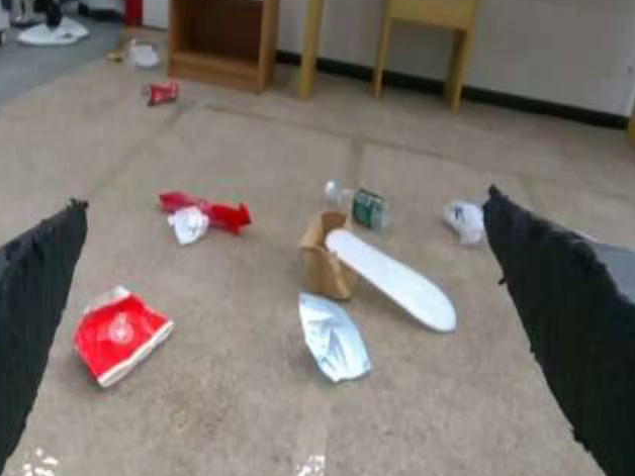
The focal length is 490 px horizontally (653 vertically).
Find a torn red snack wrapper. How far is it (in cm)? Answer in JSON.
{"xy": [118, 331], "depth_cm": 77.9}
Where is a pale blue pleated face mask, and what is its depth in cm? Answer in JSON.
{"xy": [335, 342], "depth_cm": 81.8}
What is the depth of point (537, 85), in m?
2.163
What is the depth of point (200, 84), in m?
1.957
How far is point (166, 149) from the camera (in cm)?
143.7
